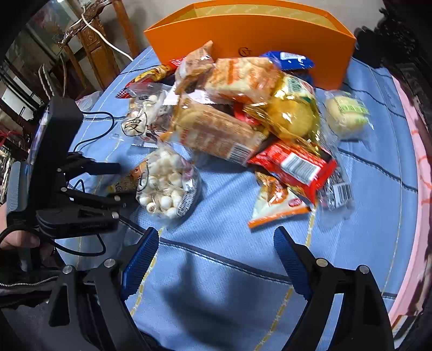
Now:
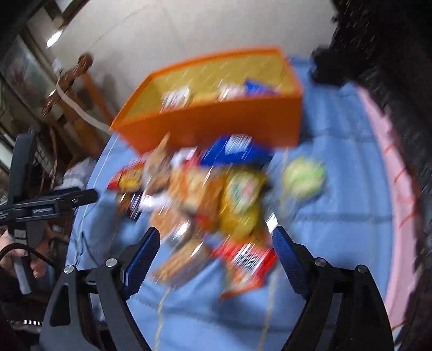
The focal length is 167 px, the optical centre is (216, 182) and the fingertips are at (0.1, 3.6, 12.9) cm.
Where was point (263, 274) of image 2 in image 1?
[313, 193]
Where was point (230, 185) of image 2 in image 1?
[288, 78]
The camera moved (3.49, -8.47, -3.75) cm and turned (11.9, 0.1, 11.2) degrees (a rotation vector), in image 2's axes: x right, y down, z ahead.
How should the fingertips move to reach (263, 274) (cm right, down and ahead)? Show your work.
In image 1: (313, 193)
Lens distortion: too large to triangulate
Depth by eye ≈ 16.4 cm
Right of the camera ≈ 5.3 cm
Down from the camera ≈ 10.4 cm
Offset = (right, down, depth) - fingertips = (5.3, 10.4, 16.4) - (0.1, 3.6, 12.9) = (5.2, 6.8, 3.5) cm
Would closing now pinch that exact spot? no
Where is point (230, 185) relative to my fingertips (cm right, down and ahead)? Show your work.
In image 1: (288, 78)
Lens distortion: too large to triangulate
Depth by eye ≈ 18.2 cm
Right of the camera = (x - centre x) × depth / focal length = (230 - 216) × 18.2 / 167 = 1.5 cm
Down from the camera = (y - centre y) × depth / focal length = (185 - 182) × 18.2 / 167 = 0.3 cm
Offset = (right, down, depth) - fingertips = (1.5, 0.3, 18.2) - (0.1, 3.6, 12.9) = (1.4, -3.3, 5.3) cm
Would closing now pinch that exact spot? no
